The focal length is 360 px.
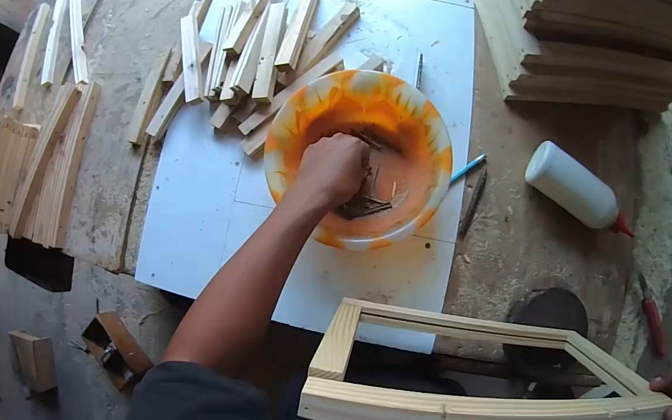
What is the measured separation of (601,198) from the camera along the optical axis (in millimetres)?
407

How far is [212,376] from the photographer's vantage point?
26.9 cm

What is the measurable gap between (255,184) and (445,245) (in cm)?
29.4

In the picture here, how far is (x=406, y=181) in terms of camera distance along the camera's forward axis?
51.1 cm

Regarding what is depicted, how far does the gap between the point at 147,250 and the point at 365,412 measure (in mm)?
473

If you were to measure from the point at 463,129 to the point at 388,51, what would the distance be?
0.571ft

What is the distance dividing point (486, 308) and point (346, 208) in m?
0.251

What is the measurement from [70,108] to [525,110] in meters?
0.821

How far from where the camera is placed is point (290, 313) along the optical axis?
19.66 inches

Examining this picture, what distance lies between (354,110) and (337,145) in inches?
4.74

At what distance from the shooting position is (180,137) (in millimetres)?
557

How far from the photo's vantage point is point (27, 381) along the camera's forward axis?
1247 mm

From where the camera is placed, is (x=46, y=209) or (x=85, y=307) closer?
(x=46, y=209)

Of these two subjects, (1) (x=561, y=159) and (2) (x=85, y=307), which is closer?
(1) (x=561, y=159)

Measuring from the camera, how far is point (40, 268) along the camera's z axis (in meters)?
0.631

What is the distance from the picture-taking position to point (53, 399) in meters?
1.371

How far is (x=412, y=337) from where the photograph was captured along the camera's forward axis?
0.476 meters

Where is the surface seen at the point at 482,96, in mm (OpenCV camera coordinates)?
(230, -179, 518)

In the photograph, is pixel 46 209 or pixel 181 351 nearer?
pixel 181 351

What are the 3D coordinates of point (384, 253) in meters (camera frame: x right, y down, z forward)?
(0.068, 0.061, 0.502)

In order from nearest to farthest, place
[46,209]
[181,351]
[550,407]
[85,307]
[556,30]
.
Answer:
[550,407] → [181,351] → [556,30] → [46,209] → [85,307]

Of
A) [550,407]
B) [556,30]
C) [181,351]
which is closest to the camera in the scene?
[550,407]

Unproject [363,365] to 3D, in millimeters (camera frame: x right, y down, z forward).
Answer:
(68, 356, 783)
